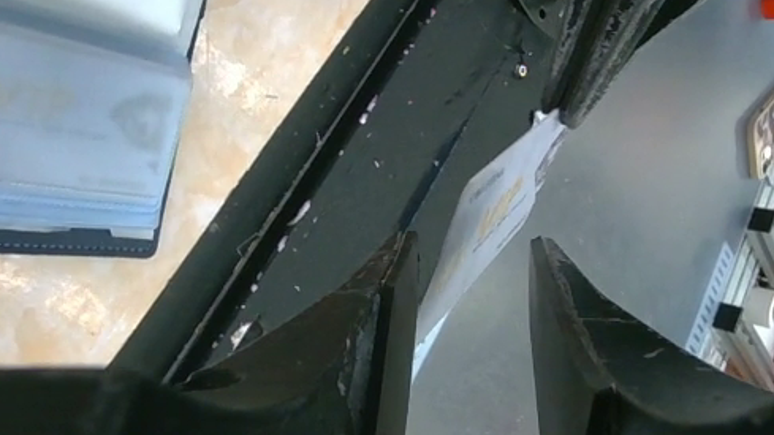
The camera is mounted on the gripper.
(1) Would the credit card remain out ahead of the end effector after it moves 0.05 metres forward? True or false?
Solution: false
(2) How far do I shift left or right to line up with the credit card? Answer in m.
Solution: 0.007 right
(3) How deep is the blue card holder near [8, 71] relative to the fingertips, in the gripper's pointing direction? Answer in m.
Solution: 0.087
(4) How far sideways must you move the gripper to be aligned with the blue card holder? Answer in m.
Solution: 0.153 left
